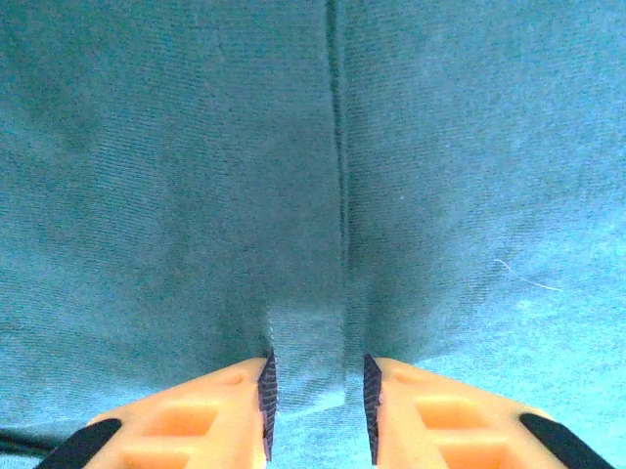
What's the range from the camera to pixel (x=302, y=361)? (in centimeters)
9.5
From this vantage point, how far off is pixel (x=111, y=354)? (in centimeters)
9.5
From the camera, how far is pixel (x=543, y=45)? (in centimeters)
6.1
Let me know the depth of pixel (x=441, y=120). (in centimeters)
6.7
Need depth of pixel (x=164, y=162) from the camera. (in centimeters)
7.1
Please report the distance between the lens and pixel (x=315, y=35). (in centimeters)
6.1
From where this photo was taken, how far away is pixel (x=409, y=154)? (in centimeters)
7.0
